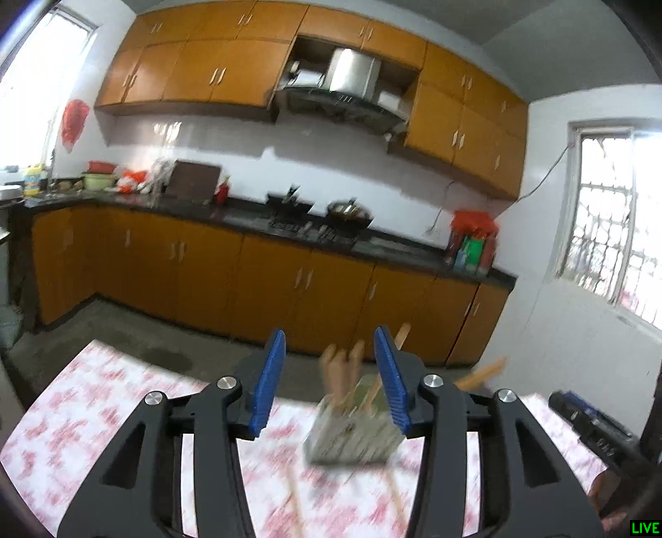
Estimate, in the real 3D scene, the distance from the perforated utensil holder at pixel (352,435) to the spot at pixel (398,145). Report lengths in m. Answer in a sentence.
A straight line from the perforated utensil holder at pixel (352,435) to the spot at pixel (398,145) would be 1.76 meters long.

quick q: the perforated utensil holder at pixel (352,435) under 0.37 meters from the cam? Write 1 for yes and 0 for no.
1

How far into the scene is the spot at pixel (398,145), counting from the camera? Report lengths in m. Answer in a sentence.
The scene depth at the spot at pixel (398,145) is 1.60 meters.

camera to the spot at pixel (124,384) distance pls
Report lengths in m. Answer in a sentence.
The spot at pixel (124,384) appears at a camera distance of 0.30 meters.

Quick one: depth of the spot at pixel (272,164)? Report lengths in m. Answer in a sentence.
The spot at pixel (272,164) has a depth from the camera of 1.77 meters.

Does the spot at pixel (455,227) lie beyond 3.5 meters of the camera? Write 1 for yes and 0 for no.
0

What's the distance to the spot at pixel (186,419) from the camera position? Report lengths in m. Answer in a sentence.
The spot at pixel (186,419) lies at roughly 0.06 meters from the camera.

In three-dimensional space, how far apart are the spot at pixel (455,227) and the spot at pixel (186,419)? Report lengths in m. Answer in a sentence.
The spot at pixel (455,227) and the spot at pixel (186,419) sit about 2.20 meters from each other.

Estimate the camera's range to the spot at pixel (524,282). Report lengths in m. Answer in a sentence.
The camera's distance to the spot at pixel (524,282) comes out to 1.51 meters.

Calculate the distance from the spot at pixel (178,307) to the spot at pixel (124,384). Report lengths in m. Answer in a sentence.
The straight-line distance between the spot at pixel (178,307) and the spot at pixel (124,384) is 1.25 meters.

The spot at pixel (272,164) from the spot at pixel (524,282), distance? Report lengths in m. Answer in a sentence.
The distance of the spot at pixel (272,164) from the spot at pixel (524,282) is about 2.11 meters.

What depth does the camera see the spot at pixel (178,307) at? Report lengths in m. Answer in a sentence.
The picture puts the spot at pixel (178,307) at a depth of 1.40 meters.

